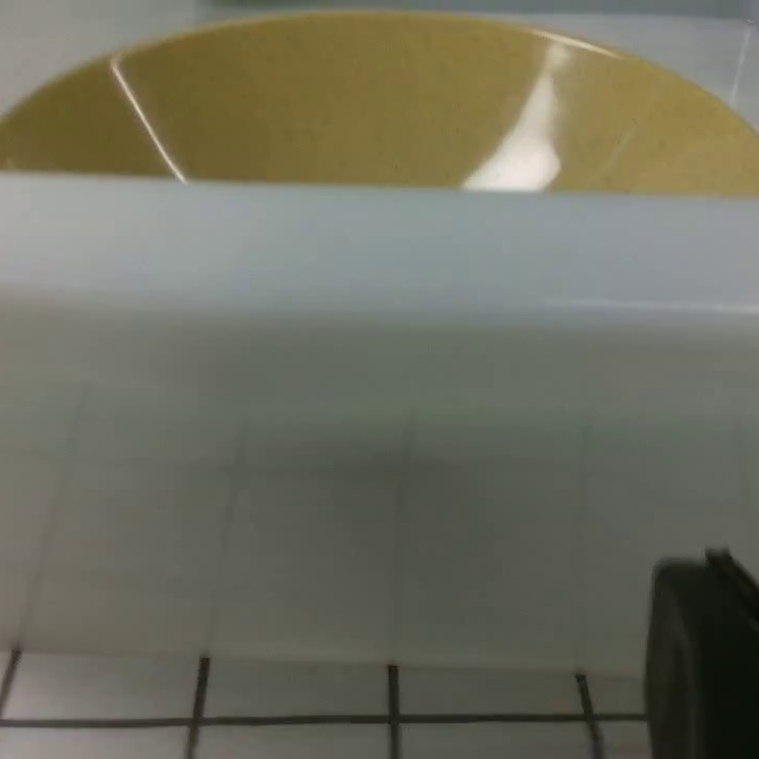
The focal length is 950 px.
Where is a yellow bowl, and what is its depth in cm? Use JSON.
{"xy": [382, 96], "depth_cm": 35.2}
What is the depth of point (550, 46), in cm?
34.2
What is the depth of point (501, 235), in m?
0.132
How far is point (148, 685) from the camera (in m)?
0.234
